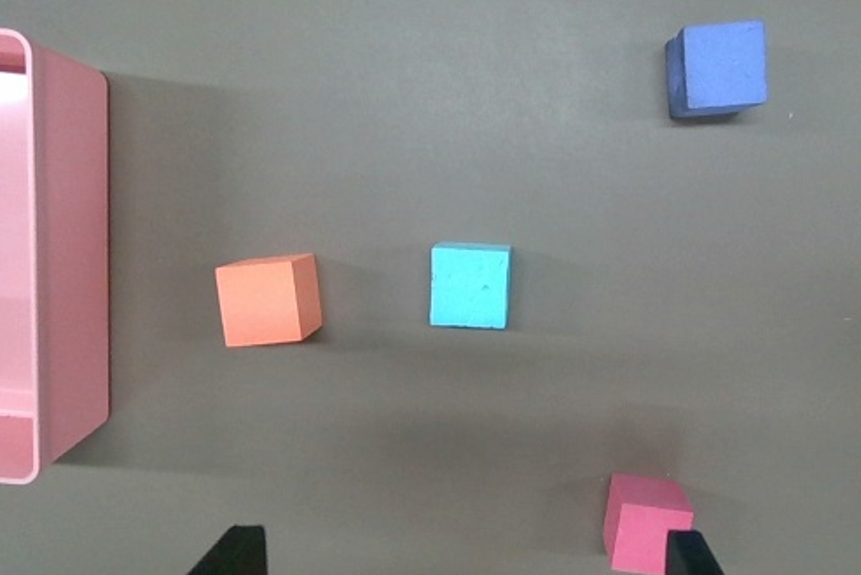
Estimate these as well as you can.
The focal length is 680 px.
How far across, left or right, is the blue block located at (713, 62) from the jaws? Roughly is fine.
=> Right: 0.16 m
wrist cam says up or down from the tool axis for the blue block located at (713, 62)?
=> Up
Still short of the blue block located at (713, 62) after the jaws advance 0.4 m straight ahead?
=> No
